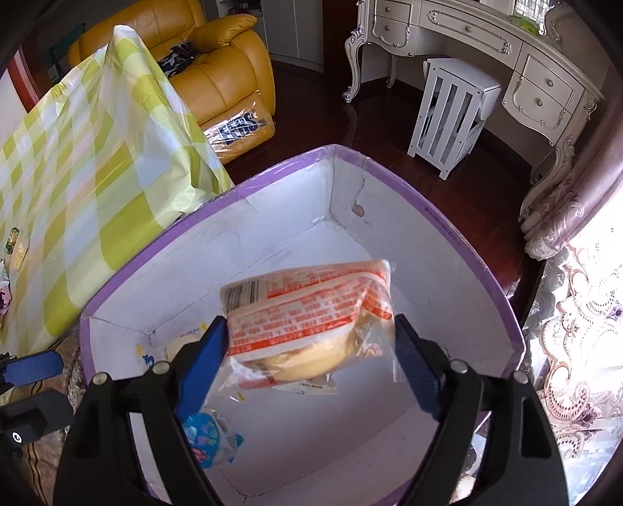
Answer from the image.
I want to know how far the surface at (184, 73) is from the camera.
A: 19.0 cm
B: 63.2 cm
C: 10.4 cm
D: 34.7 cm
B: 63.2 cm
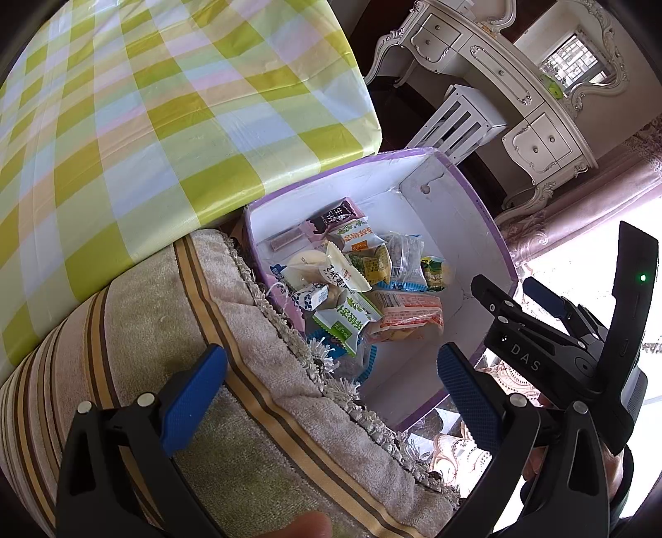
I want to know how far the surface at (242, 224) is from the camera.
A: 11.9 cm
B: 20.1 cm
B: 20.1 cm
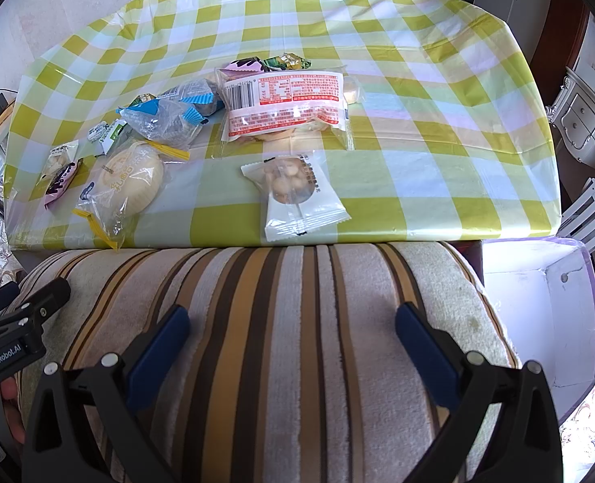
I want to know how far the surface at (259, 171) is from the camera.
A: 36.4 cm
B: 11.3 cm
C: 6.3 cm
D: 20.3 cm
D: 20.3 cm
